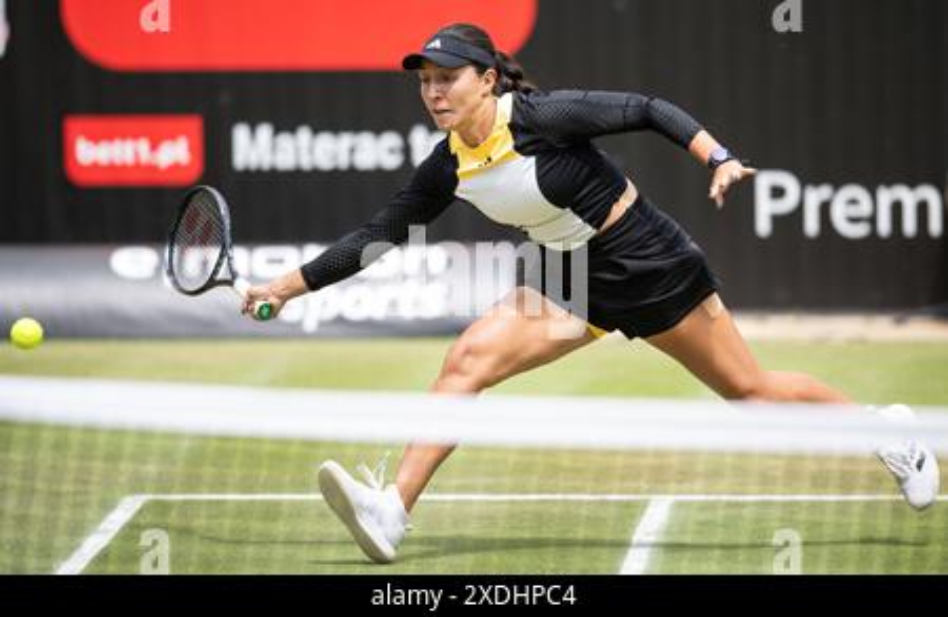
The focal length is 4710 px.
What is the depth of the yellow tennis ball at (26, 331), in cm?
1837.5
